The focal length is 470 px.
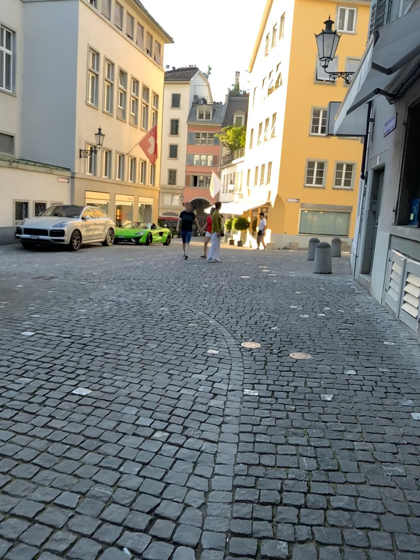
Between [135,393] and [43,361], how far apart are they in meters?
0.91

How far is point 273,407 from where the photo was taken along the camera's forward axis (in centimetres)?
306

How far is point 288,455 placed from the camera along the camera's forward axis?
2.46 metres

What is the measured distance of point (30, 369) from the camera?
3379mm

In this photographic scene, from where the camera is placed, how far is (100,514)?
192 centimetres

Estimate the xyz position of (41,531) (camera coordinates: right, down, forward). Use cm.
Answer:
(-64, 99, 179)

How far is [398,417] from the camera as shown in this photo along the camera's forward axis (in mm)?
2889

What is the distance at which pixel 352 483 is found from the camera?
220cm

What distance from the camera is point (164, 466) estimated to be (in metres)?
2.30

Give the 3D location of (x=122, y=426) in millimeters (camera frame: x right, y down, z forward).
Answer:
(-494, 870, 2660)

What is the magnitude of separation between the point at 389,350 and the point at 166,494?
2903 millimetres

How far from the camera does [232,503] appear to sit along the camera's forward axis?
2043 mm

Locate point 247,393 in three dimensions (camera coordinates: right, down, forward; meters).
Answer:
(0.27, 0.84, 3.27)

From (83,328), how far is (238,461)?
2657mm

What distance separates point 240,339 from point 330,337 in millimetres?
920

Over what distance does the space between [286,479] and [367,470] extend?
420mm

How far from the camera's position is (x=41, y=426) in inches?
101
